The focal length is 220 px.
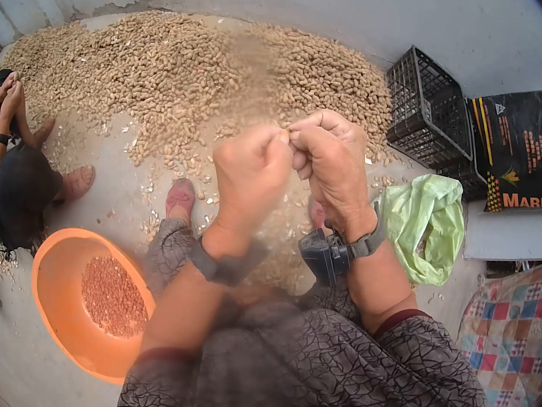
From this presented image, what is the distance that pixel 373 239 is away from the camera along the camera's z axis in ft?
0.73

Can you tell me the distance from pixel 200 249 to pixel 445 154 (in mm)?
993

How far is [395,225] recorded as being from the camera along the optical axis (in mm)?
612

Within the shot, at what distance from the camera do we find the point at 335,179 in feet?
0.61

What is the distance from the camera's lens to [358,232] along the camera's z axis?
0.708 feet

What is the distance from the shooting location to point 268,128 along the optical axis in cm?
20.0

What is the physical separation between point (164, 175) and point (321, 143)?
2.060 feet

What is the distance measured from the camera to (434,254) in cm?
68.6

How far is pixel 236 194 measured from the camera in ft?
0.62

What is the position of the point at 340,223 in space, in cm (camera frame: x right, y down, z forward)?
(6.9, 2.0, 21.5)

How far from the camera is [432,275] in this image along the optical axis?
0.58m

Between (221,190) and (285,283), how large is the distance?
55.3 centimetres

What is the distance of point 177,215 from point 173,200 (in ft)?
0.18

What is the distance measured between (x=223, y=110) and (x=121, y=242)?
23.06 inches

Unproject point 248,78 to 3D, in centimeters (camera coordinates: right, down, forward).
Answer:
(-7.9, -44.7, 70.6)

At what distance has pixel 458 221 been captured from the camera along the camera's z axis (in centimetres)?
61.1

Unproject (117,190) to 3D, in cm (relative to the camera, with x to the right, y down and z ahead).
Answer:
(-52.5, -4.6, 63.4)
